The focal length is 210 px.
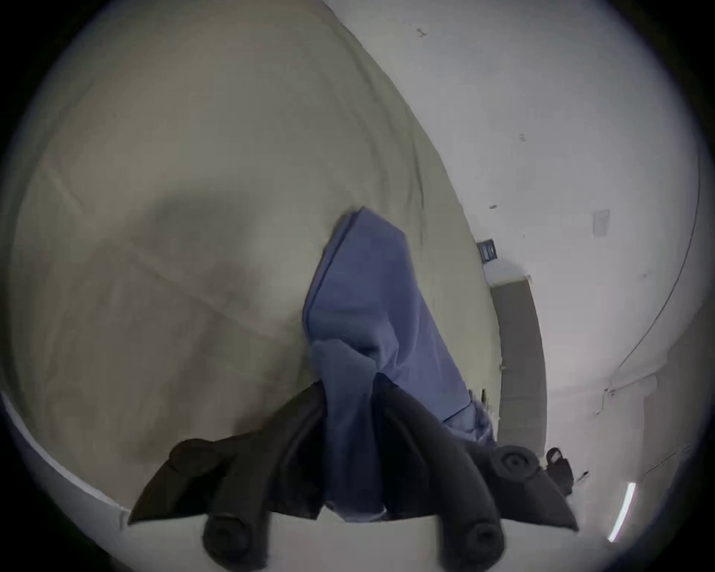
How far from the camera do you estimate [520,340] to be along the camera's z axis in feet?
3.149

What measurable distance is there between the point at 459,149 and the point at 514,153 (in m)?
0.291

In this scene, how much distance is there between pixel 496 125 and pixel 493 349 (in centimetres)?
103.3

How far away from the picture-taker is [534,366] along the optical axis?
818mm

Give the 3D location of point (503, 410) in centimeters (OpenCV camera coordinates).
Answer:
(73.1, 62.0, 78.1)

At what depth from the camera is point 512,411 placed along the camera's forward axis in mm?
748

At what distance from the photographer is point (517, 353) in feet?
3.032

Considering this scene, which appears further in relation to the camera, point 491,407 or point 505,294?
point 505,294

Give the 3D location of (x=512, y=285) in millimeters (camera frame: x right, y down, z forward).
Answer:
(1068, -11, 1208)

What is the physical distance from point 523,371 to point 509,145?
3.770 ft

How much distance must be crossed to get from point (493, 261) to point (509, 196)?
0.494 meters

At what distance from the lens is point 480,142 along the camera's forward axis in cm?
74.1

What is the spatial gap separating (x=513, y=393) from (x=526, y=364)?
174 millimetres

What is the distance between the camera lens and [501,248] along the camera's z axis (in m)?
1.162

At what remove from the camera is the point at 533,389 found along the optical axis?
750 mm

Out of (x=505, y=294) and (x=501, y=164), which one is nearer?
(x=501, y=164)

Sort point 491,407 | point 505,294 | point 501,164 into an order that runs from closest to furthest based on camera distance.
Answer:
point 491,407 < point 501,164 < point 505,294

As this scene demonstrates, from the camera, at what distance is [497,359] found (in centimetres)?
85.2

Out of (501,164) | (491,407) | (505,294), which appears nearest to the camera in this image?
(491,407)

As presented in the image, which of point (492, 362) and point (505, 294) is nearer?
point (492, 362)

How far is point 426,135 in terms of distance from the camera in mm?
765

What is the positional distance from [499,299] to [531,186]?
2.446 feet

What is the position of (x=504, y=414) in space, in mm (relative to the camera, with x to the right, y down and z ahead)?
(729, 636, 764)
